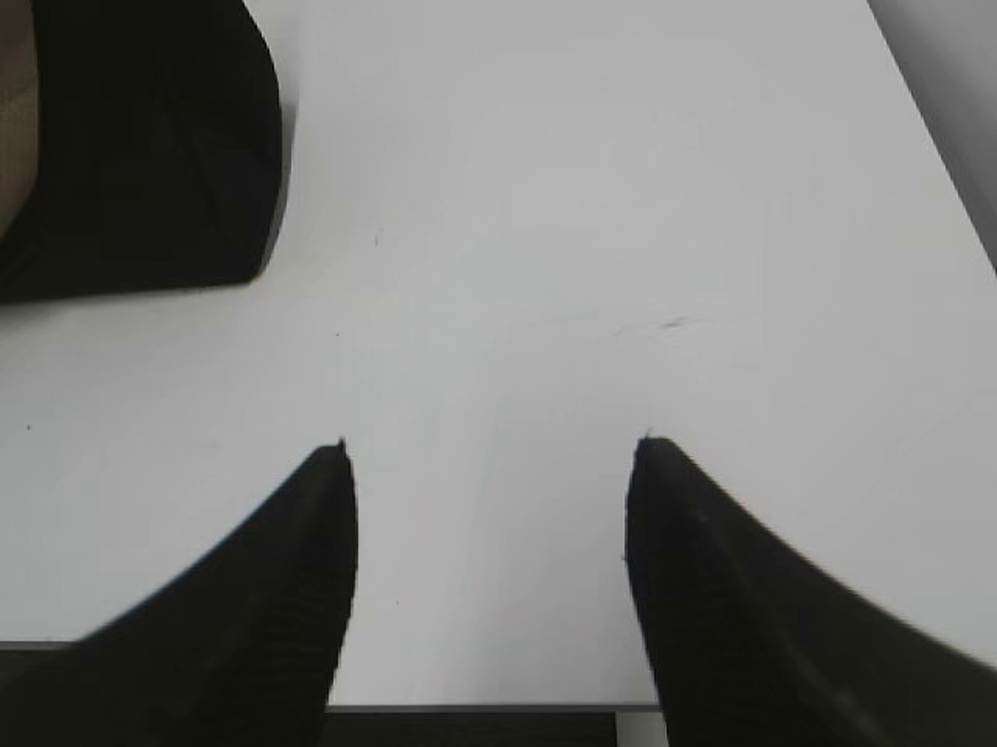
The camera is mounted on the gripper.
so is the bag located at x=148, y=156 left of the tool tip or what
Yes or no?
Yes
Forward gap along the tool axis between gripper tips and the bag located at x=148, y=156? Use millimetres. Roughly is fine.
255 mm
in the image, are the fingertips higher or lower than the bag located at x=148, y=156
Lower
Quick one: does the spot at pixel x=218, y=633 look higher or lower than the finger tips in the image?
Lower
